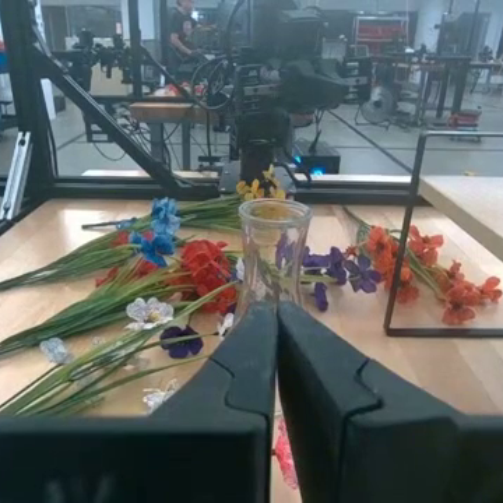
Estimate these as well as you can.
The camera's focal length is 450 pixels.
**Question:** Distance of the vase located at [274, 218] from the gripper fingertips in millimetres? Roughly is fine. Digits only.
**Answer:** 184

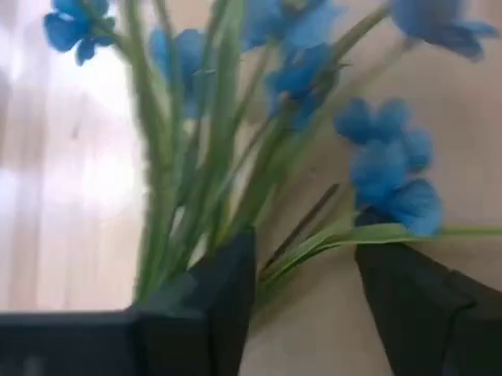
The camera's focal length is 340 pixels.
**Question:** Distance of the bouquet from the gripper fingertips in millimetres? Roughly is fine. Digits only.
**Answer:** 74

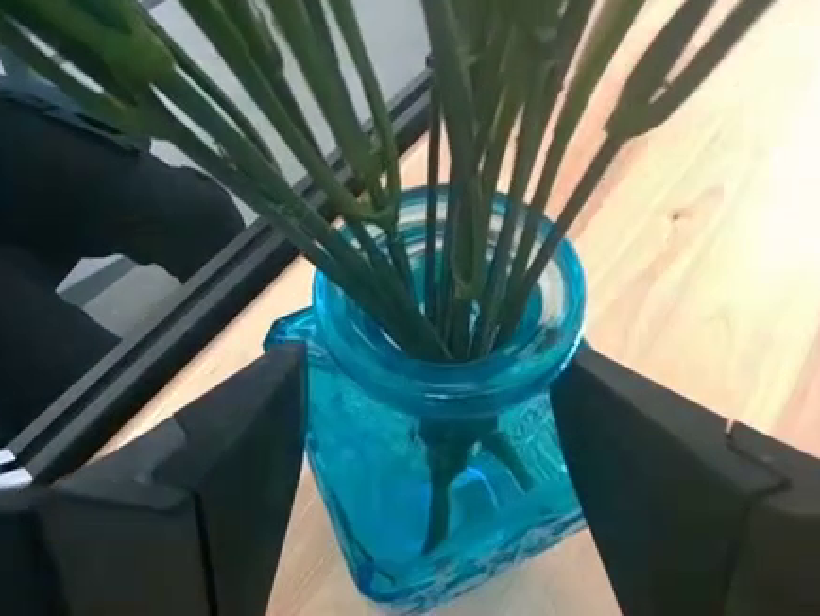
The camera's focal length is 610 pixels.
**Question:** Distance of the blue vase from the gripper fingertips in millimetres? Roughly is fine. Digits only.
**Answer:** 12

